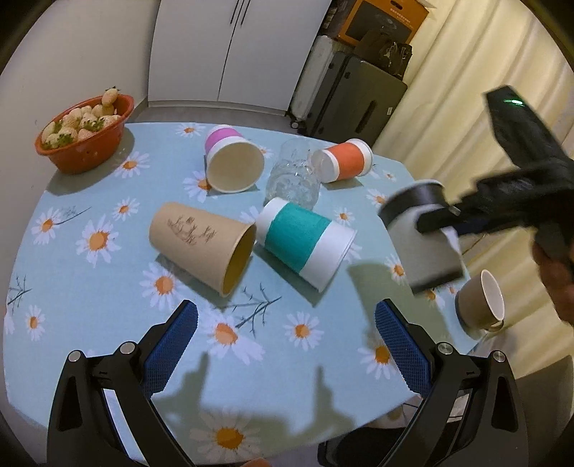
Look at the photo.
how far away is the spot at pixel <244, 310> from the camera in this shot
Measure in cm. 20cm, roughly.
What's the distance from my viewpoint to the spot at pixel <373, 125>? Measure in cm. I'd say 105cm.
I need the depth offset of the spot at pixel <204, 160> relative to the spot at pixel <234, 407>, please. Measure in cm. Just about 16cm.
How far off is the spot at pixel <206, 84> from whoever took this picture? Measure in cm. It's 110cm away.
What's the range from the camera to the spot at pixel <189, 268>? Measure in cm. The depth is 17cm.
